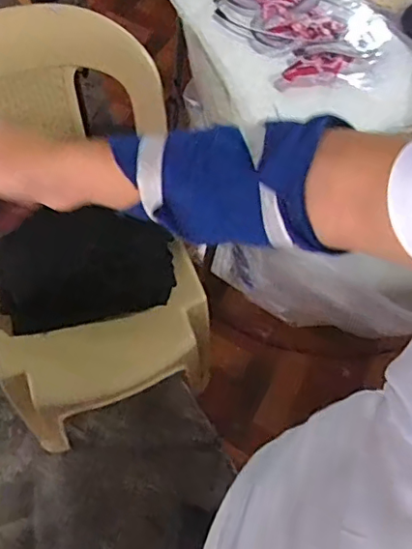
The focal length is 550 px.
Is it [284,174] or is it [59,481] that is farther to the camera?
[59,481]

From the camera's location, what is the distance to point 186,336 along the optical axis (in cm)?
107.7

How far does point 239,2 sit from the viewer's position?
99.6 cm

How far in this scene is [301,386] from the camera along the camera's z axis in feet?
5.22

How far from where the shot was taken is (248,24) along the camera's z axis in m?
0.97

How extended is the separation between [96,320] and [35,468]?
1.878 feet

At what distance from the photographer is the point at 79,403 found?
1.04 metres

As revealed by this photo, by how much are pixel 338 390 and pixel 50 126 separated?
1070 mm

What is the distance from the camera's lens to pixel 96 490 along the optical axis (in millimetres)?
1417

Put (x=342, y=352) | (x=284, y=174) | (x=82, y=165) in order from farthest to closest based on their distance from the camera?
(x=342, y=352) → (x=82, y=165) → (x=284, y=174)

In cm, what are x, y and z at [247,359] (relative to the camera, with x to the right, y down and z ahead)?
(11.5, 22.6, 158.0)

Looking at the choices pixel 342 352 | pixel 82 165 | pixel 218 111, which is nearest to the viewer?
pixel 82 165

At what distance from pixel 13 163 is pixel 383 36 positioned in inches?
32.44

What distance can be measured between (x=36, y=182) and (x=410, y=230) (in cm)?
30.0

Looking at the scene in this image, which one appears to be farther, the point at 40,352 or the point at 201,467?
the point at 201,467

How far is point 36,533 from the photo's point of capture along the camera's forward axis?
1.38 metres

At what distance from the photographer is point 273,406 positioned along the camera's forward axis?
158.6 cm

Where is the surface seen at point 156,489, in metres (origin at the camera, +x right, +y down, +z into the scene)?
(-0.121, 0.516, 1.454)

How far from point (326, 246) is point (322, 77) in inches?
24.42

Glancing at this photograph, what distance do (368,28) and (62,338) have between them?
817 millimetres

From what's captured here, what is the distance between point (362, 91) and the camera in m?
0.92

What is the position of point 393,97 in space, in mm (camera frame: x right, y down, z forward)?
(330, -312, 923)
